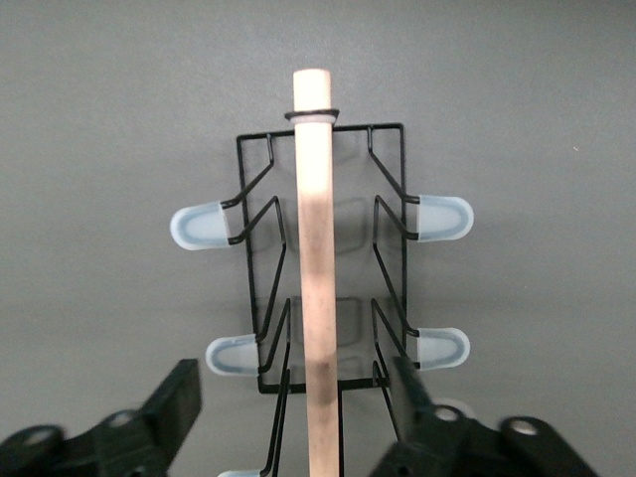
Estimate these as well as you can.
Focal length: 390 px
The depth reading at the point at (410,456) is 0.09 metres.
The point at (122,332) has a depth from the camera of 0.34 metres.
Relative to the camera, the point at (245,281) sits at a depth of 0.33 metres.
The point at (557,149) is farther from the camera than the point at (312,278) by 0.16 metres.
